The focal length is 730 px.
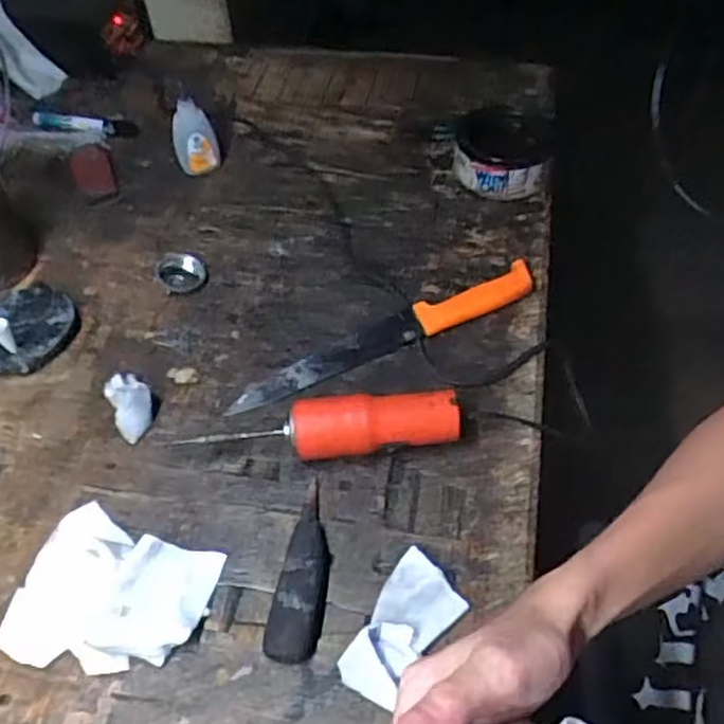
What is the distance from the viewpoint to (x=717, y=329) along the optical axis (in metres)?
0.99

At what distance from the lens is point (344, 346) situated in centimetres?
63.5

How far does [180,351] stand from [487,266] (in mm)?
297

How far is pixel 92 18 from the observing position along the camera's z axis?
1030 millimetres

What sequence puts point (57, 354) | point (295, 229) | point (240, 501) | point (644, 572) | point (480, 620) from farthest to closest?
point (295, 229) → point (57, 354) → point (240, 501) → point (480, 620) → point (644, 572)

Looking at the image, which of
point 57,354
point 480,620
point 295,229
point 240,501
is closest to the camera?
point 480,620

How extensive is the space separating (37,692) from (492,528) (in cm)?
32.4

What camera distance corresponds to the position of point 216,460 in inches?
22.43

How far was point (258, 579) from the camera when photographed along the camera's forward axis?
1.679 ft

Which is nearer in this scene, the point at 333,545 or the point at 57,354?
the point at 333,545

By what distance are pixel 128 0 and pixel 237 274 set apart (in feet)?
1.83

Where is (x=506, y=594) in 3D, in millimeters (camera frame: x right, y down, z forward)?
(99, 159, 499)

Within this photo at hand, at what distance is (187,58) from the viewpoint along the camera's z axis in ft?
3.06

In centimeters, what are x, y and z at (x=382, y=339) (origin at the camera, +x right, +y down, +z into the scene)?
(1.8, -2.0, 63.8)

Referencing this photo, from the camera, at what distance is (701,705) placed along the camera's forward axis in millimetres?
495

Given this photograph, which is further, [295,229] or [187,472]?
[295,229]

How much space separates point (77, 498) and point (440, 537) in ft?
0.91

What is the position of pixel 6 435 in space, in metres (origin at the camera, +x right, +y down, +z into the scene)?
(-0.291, 0.060, 0.595)

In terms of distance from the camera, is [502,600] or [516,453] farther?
[516,453]

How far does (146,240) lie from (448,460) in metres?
0.39

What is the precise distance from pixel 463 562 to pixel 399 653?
0.273 ft

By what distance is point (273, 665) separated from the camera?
0.47m

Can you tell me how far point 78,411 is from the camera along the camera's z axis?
606 mm
